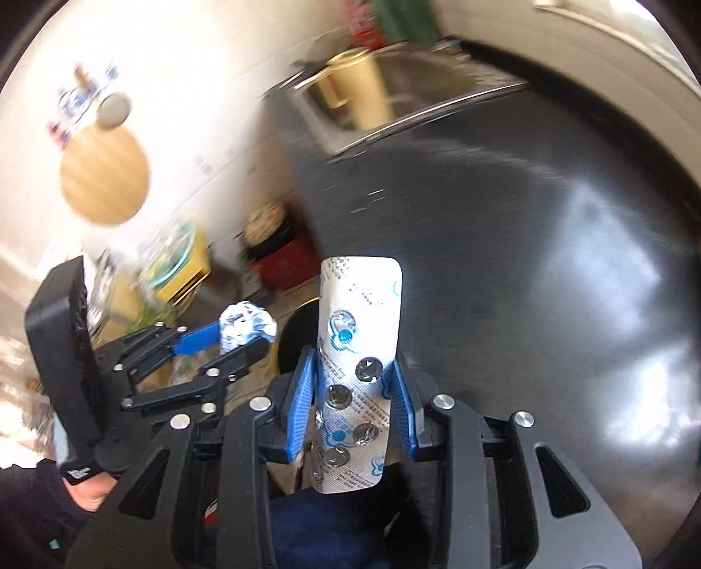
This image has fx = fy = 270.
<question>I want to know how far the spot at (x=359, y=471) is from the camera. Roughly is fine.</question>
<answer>4 in</answer>
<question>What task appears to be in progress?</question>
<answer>Probably clearing away rubbish.</answer>
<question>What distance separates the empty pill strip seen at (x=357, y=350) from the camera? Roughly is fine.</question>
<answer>4 in</answer>
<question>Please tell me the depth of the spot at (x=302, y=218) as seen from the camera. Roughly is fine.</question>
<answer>49 in</answer>
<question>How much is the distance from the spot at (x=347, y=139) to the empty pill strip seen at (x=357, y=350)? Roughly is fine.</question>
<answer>14 in</answer>
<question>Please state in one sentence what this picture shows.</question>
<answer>A black gripper with blue pads holds a used blister pack beside a dark, glossy countertop, with a metal sink in the background.</answer>
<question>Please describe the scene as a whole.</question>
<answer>The view appears to be of a kitchen, with a shiny dark countertop on the right and a metal sink containing a pale yellow jug near the top. In the foreground, a black gripper with blue pads grasps a silvery blister pack, while a second similar gripper on the left holds a crumpled piece of white and blue material. A round wooden board hangs on the pale wall to the left, above assorted containers.</answer>
